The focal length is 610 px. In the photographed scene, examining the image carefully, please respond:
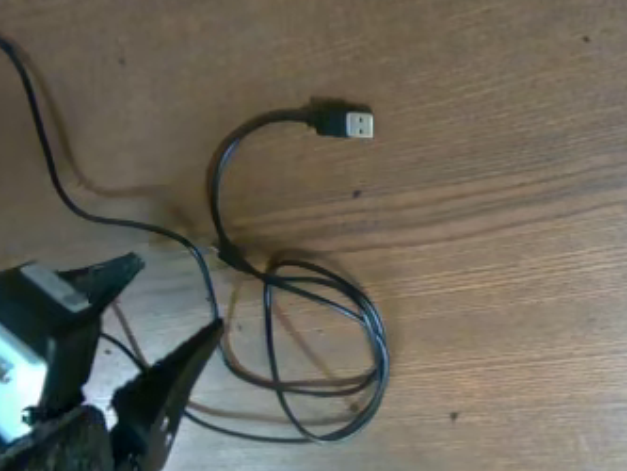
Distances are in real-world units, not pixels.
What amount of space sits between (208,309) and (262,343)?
3.8cm

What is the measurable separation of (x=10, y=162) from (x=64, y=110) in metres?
0.057

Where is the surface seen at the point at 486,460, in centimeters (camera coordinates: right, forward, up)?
(9.7, 33.5, -12.6)

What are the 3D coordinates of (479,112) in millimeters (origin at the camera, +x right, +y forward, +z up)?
(79, 282, 59)

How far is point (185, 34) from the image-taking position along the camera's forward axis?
32.6cm

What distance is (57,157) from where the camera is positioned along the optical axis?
0.380 m

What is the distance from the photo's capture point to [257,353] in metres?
0.370

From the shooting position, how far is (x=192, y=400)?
1.307 feet

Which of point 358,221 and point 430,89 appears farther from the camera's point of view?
point 358,221

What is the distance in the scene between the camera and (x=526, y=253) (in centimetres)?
29.3

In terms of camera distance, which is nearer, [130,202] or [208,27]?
[208,27]

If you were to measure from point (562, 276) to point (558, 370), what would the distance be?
52 millimetres

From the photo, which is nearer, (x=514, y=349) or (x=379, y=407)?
(x=514, y=349)

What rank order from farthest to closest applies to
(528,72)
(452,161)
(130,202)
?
(130,202)
(452,161)
(528,72)

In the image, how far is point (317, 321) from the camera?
34.8 cm

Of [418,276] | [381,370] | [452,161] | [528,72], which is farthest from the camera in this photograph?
[381,370]

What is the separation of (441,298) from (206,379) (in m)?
0.161

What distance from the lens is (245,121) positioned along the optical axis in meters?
0.328

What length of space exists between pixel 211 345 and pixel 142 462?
65 mm

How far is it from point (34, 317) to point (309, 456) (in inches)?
8.01

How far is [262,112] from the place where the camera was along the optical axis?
323 mm

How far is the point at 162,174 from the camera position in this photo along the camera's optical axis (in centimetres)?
35.7

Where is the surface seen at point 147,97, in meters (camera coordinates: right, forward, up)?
(-0.090, 0.346, 0.076)
